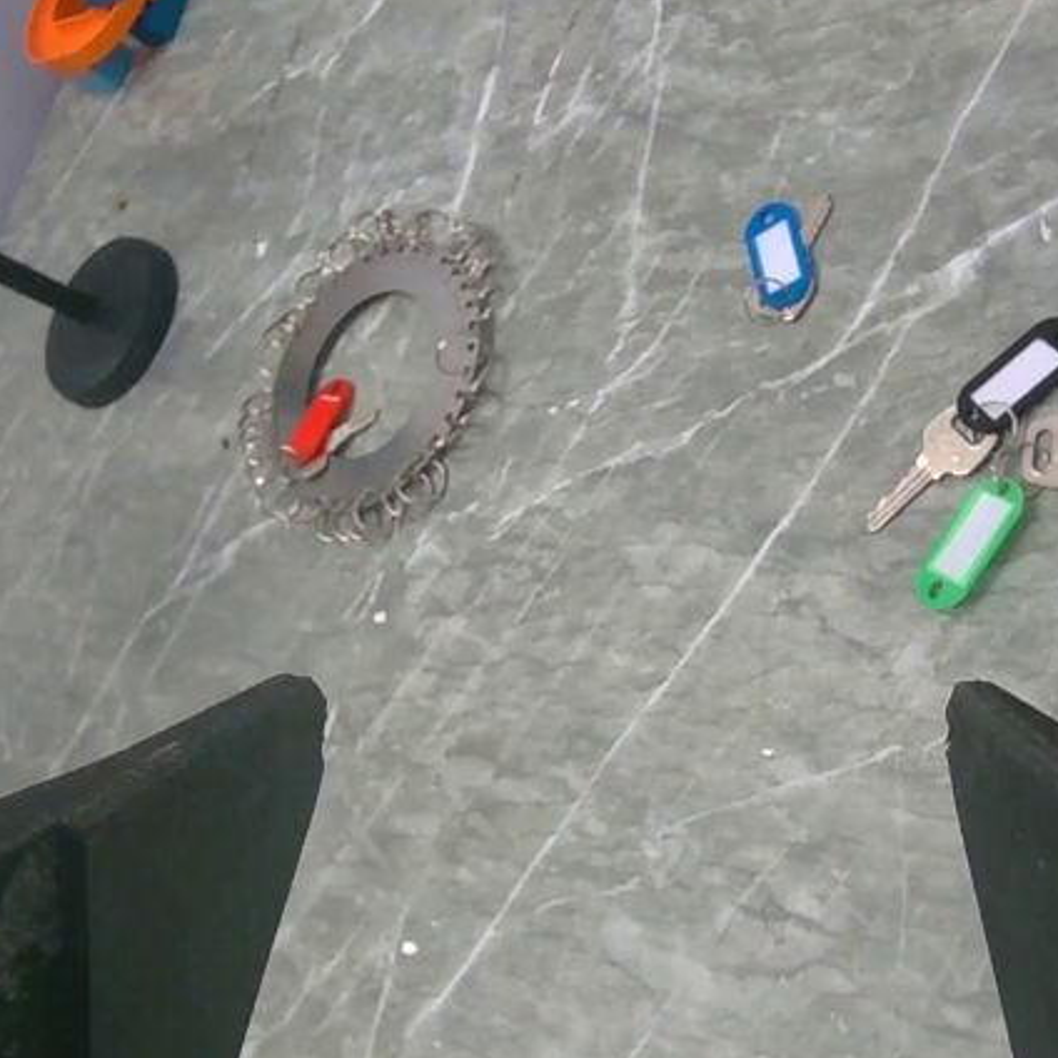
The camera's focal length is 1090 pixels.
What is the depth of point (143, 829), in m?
0.10
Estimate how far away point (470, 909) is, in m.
0.42
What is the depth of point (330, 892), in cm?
45.7
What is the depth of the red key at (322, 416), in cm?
53.9
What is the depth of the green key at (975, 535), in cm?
35.1
